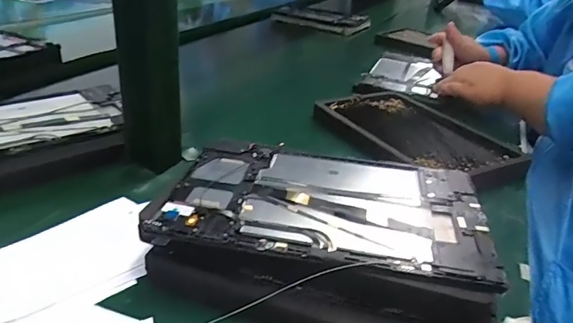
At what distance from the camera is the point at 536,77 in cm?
57.0

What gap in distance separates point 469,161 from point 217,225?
1.048 feet

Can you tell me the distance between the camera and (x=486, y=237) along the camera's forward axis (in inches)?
12.55

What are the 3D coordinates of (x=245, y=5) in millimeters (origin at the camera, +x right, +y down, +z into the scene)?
(-191, -734, 2097)

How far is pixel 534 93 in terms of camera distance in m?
0.582

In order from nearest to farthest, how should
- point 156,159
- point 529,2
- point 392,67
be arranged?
point 156,159
point 392,67
point 529,2

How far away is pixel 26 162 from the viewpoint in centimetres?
43.4

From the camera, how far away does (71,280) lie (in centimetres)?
32.7

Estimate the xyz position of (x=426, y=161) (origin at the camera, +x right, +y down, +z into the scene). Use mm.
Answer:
(150, 0, 480)

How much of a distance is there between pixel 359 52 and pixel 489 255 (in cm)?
83.9

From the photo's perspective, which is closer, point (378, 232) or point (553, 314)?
point (378, 232)

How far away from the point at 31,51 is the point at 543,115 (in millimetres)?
781

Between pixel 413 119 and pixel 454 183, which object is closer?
pixel 454 183

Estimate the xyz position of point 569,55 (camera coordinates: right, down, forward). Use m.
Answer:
(0.448, -0.168, 0.704)

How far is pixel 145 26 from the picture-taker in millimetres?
389

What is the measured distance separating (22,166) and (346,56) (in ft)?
2.732

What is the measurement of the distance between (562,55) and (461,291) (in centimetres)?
61.9

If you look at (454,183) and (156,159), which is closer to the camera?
(454,183)

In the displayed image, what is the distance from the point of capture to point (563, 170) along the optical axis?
0.640 m

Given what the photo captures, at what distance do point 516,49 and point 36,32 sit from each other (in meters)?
1.283

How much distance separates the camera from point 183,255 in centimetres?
32.3

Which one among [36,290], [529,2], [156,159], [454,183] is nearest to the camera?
[36,290]

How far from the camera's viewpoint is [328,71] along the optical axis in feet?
3.819
